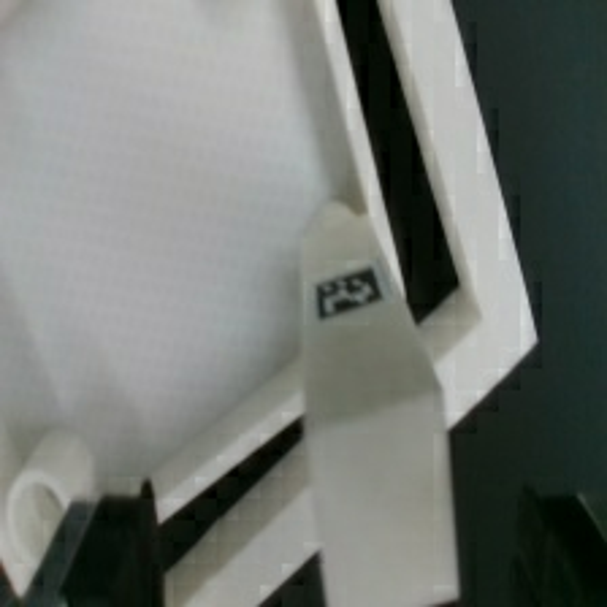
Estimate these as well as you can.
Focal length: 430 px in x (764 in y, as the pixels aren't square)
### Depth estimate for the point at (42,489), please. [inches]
Depth: 9 in.

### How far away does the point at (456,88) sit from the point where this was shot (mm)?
Somewhere near 178 mm.

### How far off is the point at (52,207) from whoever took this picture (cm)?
I'd estimate 21 cm.

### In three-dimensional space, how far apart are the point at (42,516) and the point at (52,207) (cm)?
approx 9 cm

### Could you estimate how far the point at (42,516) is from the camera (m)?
That's 0.22 m.

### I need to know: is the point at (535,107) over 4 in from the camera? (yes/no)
Yes

